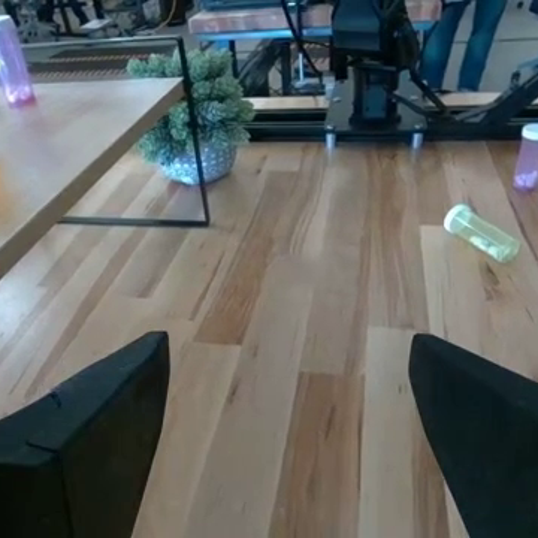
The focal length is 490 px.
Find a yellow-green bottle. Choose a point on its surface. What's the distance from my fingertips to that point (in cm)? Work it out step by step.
Where the fingertips would meet: pixel (300, 358), depth ≈ 11.0 cm
Yellow-green bottle: pixel (489, 239), depth ≈ 41.1 cm
Ahead = object depth - fingertip depth = 41.1 - 11.0 = 30.1 cm
Right of the fingertips ≈ 18.9 cm
Down from the fingertips ≈ -4.8 cm
Total distance = √(ahead² + right² + down²) = √(30.1² + 18.9² + (-4.8)²) = 35.9 cm
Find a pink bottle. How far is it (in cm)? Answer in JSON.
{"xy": [537, 132], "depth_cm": 46.0}
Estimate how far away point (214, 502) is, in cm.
26.3
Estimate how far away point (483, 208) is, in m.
0.474
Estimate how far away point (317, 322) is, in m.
0.369
